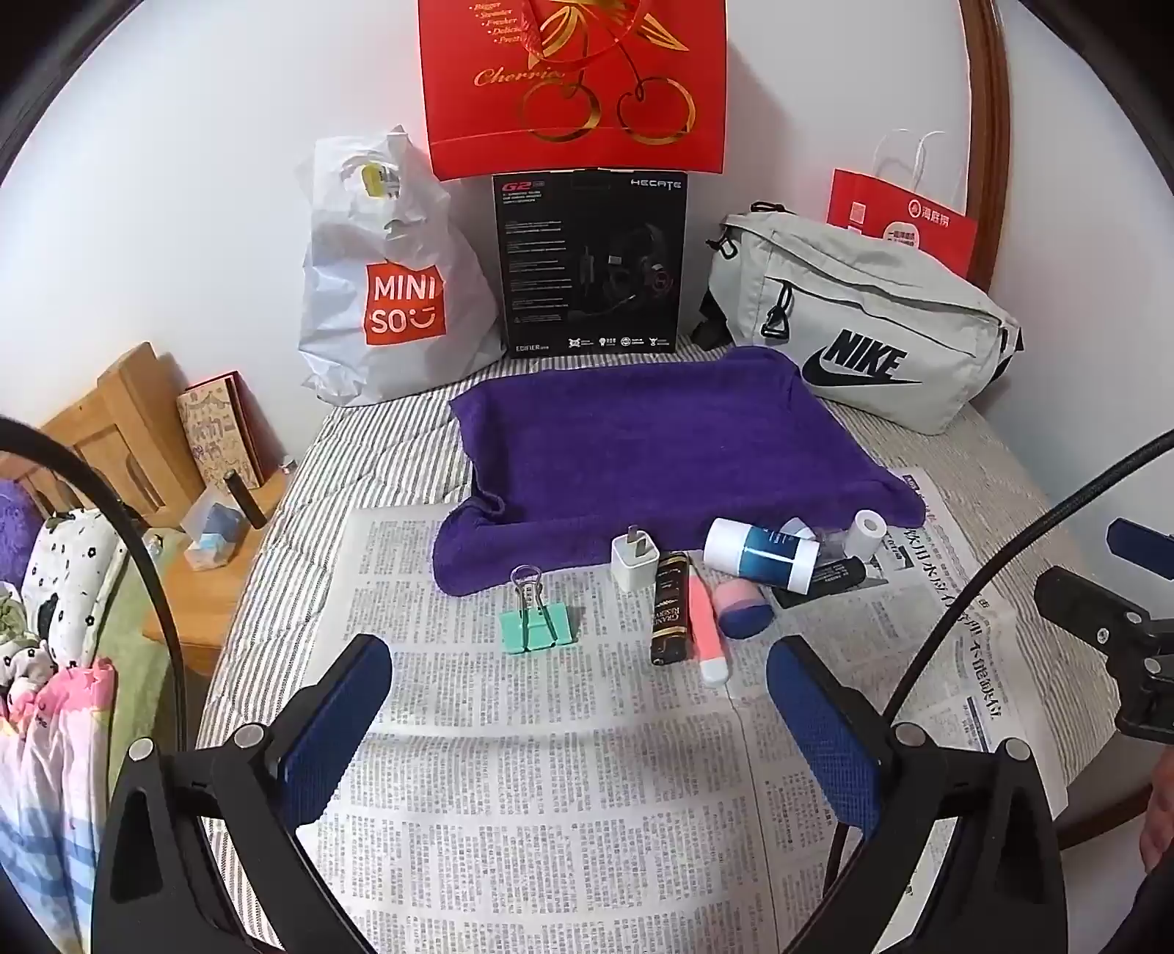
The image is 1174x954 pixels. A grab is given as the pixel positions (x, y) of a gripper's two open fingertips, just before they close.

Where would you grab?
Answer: [[486, 628], [586, 622]]

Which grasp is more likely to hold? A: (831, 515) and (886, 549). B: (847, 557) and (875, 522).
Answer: B

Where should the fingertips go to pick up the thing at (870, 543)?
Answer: [[828, 541], [889, 532]]

